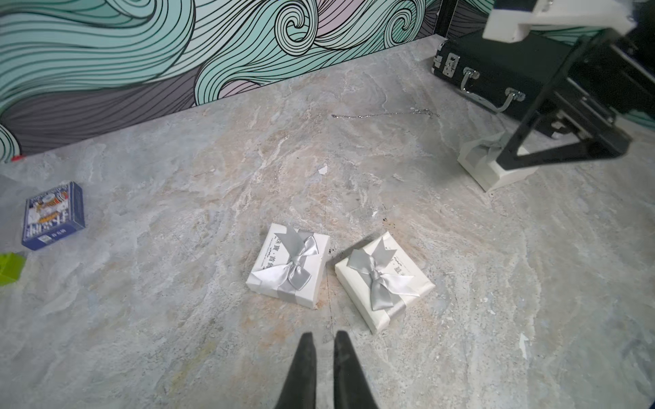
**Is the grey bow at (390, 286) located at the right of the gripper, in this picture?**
Yes.

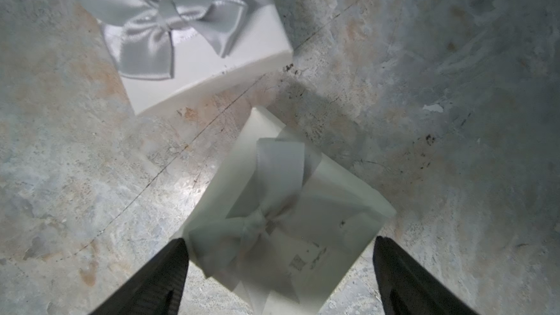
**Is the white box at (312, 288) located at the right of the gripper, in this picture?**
Yes.

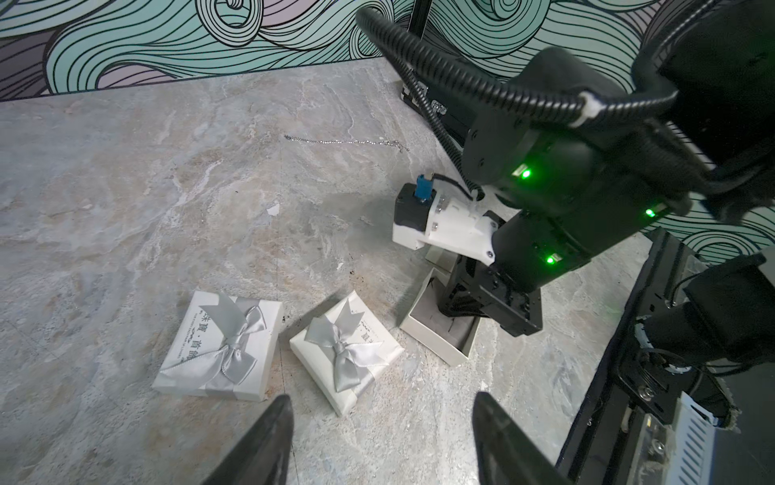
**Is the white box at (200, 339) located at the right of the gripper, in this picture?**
No.

